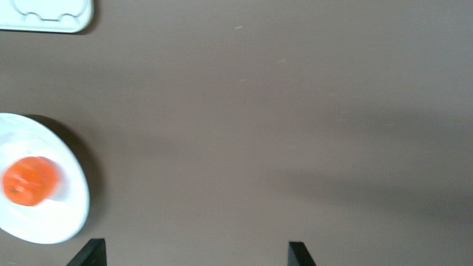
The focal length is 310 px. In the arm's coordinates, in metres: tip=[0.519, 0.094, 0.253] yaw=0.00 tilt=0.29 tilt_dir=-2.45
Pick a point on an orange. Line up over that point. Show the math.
Orange: pixel (30, 180)
Where the gripper would land: (253, 123)
Error right in the image ~ -0.317 m
Error up in the image ~ -0.087 m
Image right, in the arm's axes = (cos(yaw), sin(yaw)) = (cos(0.00), sin(0.00)) = (1.000, 0.000)
Image up, in the arm's axes = (-sin(yaw), cos(yaw)) = (0.000, 1.000)
Move = error right * image right + error up * image up = -0.317 * (1.000, 0.000) + (-0.087) * (0.000, 1.000) = (-0.317, -0.087) m
New position = tip + move = (0.519, 0.094) + (-0.317, -0.087) = (0.202, 0.007) m
Distance to move = sqrt((-0.317)**2 + (-0.087)**2) = 0.329 m
Lined up before the move (within 0.02 m)? 0.329 >= 0.02, so no
